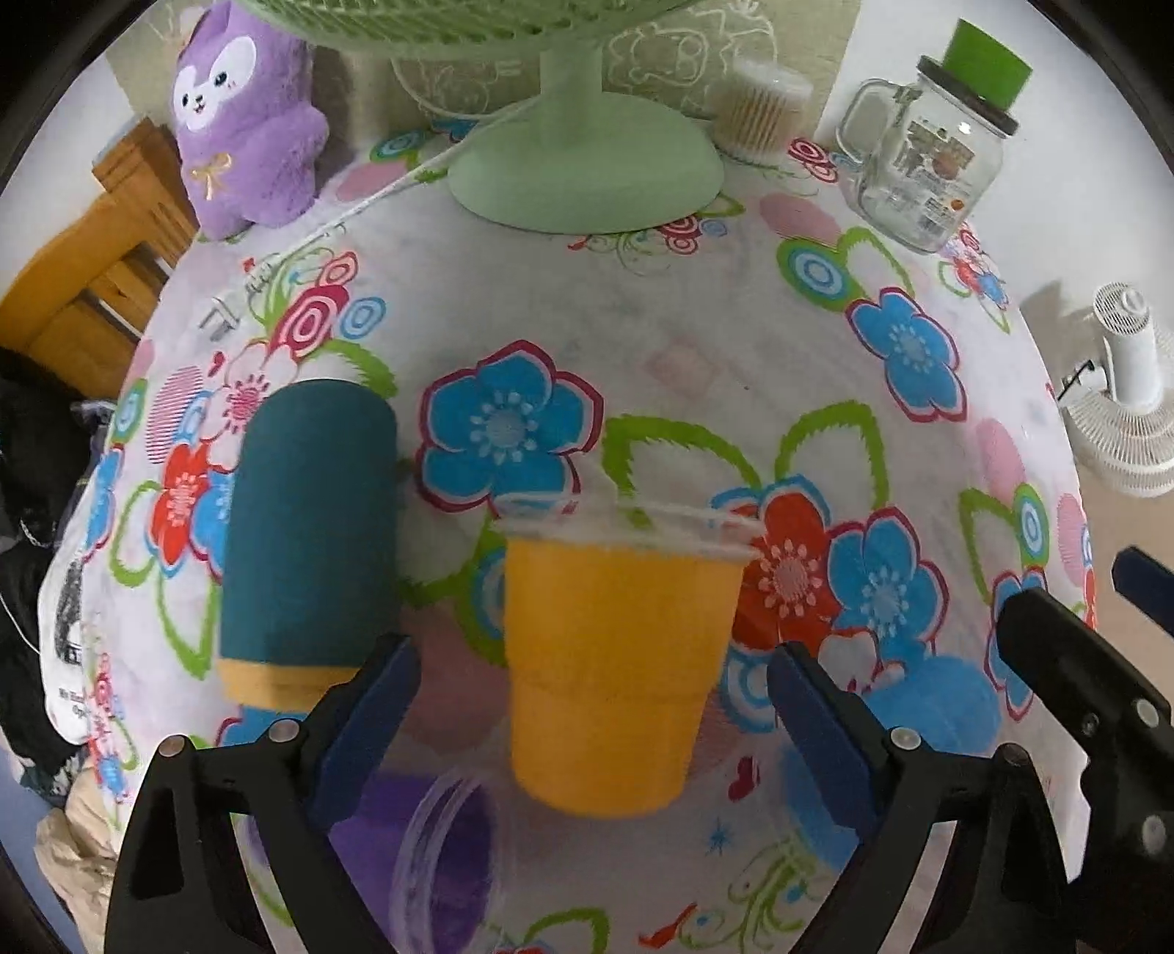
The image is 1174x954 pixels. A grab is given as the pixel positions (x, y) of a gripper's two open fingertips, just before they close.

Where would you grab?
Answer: [[470, 640], [752, 646]]

